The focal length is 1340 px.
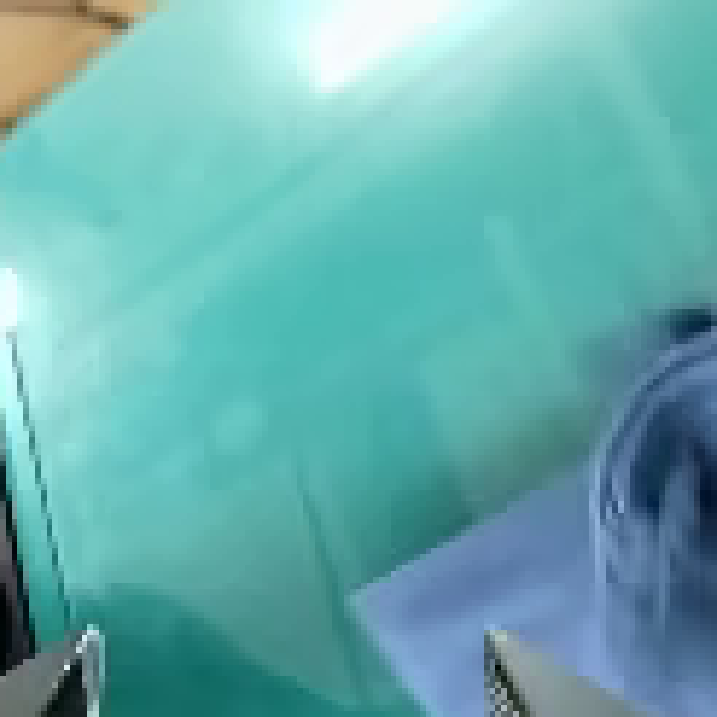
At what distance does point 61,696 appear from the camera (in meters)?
0.14

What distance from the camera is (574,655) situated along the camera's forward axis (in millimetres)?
376

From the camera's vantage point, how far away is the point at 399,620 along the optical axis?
0.42 metres

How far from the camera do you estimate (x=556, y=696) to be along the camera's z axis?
15.0 cm

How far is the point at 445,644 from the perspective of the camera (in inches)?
15.94

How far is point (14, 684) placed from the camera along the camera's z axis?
0.464ft

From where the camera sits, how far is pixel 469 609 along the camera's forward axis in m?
0.40

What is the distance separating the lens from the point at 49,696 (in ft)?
0.46

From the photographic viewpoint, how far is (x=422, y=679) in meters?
0.41
